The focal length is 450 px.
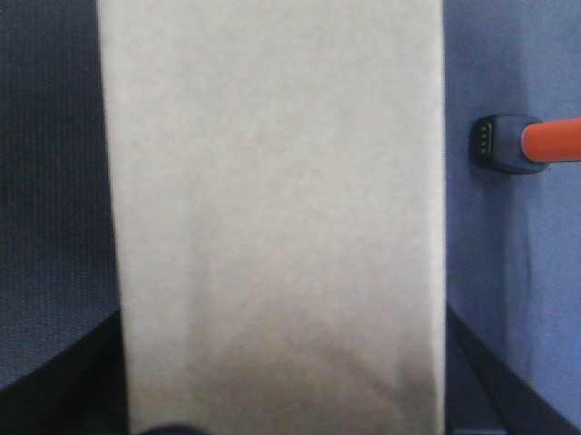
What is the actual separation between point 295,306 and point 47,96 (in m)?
0.19

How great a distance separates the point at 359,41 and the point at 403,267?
0.04 metres

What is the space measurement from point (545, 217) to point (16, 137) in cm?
34.5

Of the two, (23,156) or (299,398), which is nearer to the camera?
(299,398)

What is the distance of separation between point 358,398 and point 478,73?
1.094ft

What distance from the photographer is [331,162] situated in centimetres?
7.1

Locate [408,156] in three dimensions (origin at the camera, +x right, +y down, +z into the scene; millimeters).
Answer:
(20, -7, 71)

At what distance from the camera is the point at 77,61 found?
21.7cm

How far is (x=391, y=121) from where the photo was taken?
0.232 ft

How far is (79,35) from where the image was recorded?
8.58 inches

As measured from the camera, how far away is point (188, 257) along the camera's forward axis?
0.07 metres

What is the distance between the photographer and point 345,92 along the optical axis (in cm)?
7.1

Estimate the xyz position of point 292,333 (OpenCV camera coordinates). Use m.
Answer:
(0.002, 0.021, 0.070)

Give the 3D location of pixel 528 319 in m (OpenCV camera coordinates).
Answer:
(0.191, 0.094, 0.350)

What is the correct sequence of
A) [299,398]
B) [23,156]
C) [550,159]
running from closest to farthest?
[299,398], [23,156], [550,159]

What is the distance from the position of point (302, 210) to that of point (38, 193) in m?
0.18

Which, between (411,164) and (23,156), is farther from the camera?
(23,156)

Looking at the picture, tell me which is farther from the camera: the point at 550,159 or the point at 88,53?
the point at 550,159

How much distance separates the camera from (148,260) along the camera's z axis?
7.0cm

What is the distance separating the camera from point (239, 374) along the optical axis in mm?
70

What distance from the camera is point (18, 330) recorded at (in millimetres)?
203

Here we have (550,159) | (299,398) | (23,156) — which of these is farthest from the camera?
(550,159)
